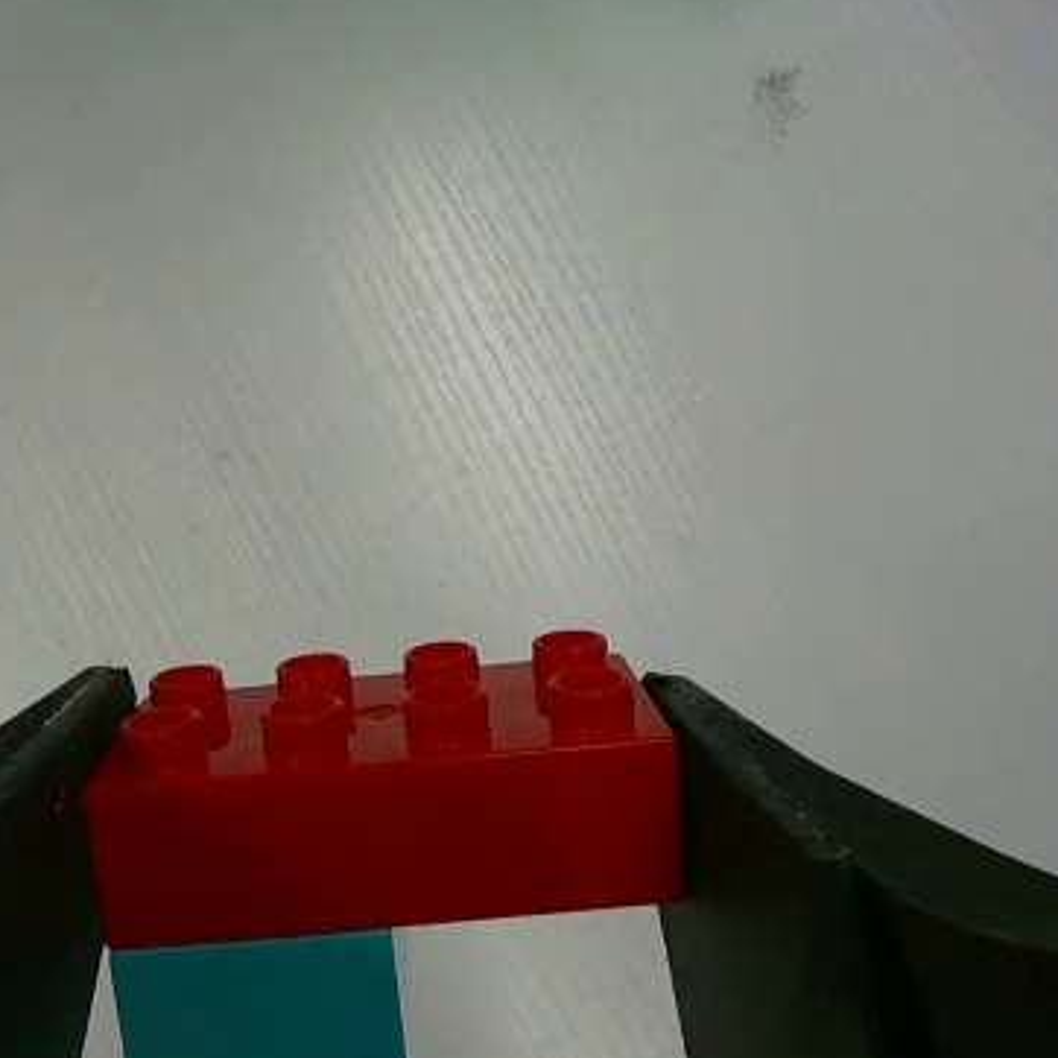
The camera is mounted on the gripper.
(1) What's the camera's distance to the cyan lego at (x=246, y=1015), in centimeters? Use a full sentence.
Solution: Along the camera's viewing axis, the cyan lego at (x=246, y=1015) is 12.8 centimeters out.
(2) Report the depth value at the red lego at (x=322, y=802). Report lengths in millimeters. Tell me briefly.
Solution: The red lego at (x=322, y=802) sits 122 millimeters from the camera.
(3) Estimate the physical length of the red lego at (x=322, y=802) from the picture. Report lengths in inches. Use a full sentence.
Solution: Measured along its longest side, the red lego at (x=322, y=802) is about 2.4 inches.
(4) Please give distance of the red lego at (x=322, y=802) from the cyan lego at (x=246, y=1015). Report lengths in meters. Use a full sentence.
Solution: The Euclidean distance from the red lego at (x=322, y=802) to the cyan lego at (x=246, y=1015) measures 0.028 meters.
